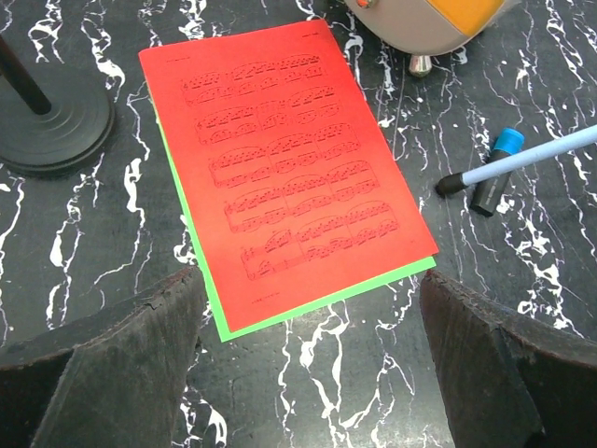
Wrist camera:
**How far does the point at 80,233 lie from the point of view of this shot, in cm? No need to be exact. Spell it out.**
Thirty-five centimetres

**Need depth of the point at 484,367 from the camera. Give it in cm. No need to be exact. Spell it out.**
Nine centimetres

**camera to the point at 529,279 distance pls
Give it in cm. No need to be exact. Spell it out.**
Thirty-nine centimetres

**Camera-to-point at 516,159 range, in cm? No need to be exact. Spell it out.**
Thirty-four centimetres

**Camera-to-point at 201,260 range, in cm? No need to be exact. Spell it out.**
Thirty-five centimetres

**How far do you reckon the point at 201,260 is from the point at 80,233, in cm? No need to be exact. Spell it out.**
Ten centimetres

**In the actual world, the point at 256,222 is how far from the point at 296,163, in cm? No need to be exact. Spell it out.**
Seven centimetres

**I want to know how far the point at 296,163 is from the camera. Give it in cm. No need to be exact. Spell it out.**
Forty centimetres

